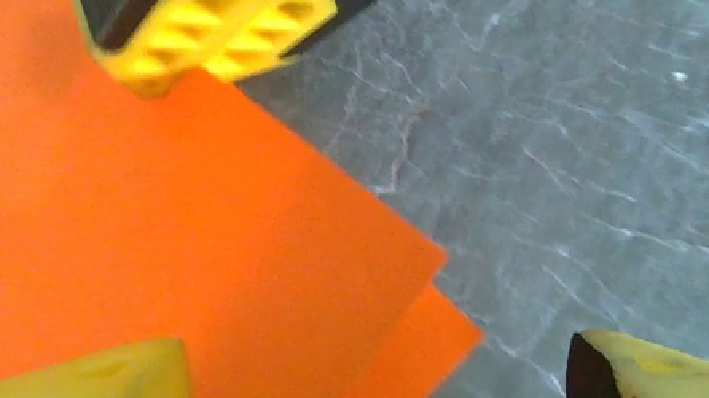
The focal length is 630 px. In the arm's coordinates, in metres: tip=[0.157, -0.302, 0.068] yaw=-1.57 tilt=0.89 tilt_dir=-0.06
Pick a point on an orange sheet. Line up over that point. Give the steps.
Orange sheet: at (58, 217)
Going straight down, the gripper lands at: (359, 389)
Offset right in the picture ≈ -0.076 m
Offset up in the picture ≈ 0.040 m
Picture right, in the arm's axes = (cos(yaw), sin(yaw)) = (cos(-1.57), sin(-1.57)) = (0.001, -1.000)
Picture up, in the arm's axes = (-sin(yaw), cos(yaw)) = (1.000, 0.001)
Move = offset right × picture right + offset up × picture up = -0.076 × (0.001, -1.000) + 0.040 × (1.000, 0.001) = (0.040, 0.076) m
Target = tip + move = (0.157, -0.302) + (0.040, 0.076) = (0.197, -0.226) m
Distance to move = √(0.040² + 0.076²) = 0.086 m
Lined up already (within 0.02 m)? 0.086 ≥ 0.02, so no
